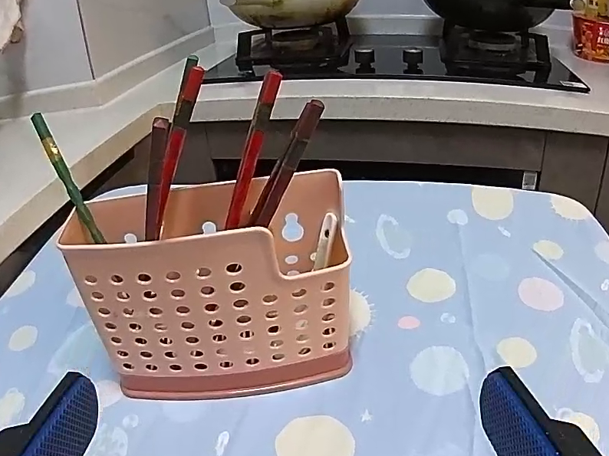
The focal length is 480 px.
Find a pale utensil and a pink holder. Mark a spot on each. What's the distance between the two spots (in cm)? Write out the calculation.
Pale utensil: at (326, 240), depth ≈ 33.9 cm
Pink holder: at (211, 297), depth ≈ 29.3 cm
Gap across the image ≈ 8.3 cm
Depth gap = 33.9 − 29.3 = 4.6 cm
Straight-line distance = √(gap across the image² + depth gap²) = √(8.3² + 4.6²) = 9.5 cm
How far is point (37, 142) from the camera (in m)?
0.73
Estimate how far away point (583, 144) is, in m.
0.67
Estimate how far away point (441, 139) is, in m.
0.74
